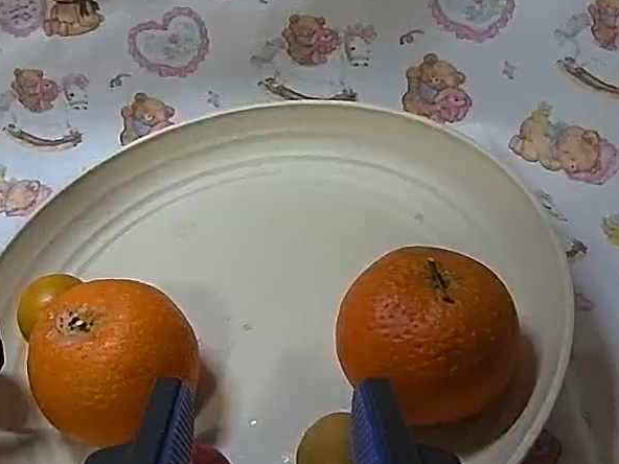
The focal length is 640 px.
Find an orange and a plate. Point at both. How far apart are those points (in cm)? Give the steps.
Orange: at (427, 319), depth ≈ 15.1 cm
Plate: at (252, 215), depth ≈ 24.7 cm
Gap across the image ≈ 5.2 cm
Depth gap = 24.7 - 15.1 = 9.6 cm
Distance = sqrt(gap across the image^2 + depth gap^2) = sqrt(5.2^2 + 9.6^2) = 10.9 cm
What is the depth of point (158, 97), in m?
0.29
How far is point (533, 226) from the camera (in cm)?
18.8
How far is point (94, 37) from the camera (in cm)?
27.0
